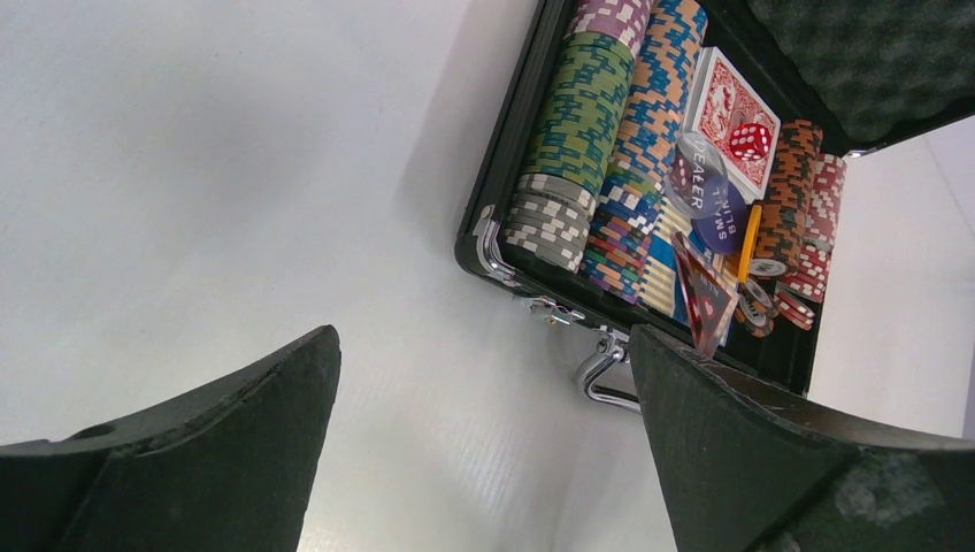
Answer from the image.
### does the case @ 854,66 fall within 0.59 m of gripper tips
yes

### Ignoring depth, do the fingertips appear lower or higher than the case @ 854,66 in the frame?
lower

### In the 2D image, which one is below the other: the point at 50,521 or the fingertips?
the point at 50,521

